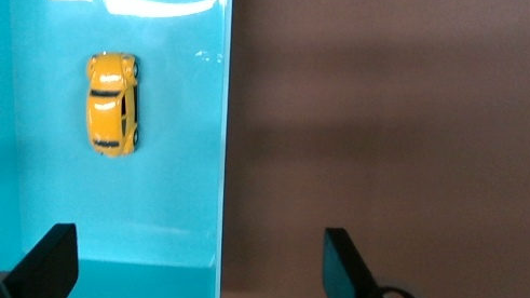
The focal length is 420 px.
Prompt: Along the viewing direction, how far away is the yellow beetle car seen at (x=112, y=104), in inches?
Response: About 16 in from the camera.

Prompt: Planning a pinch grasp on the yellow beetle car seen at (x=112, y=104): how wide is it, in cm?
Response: It measures about 5 cm.

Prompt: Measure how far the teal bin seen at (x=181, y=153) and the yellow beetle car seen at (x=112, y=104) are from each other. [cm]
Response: It comes to 9 cm.

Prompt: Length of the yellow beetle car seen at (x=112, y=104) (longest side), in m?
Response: around 0.10 m

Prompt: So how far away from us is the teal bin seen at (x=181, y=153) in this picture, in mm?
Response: Roughly 441 mm from the viewpoint.

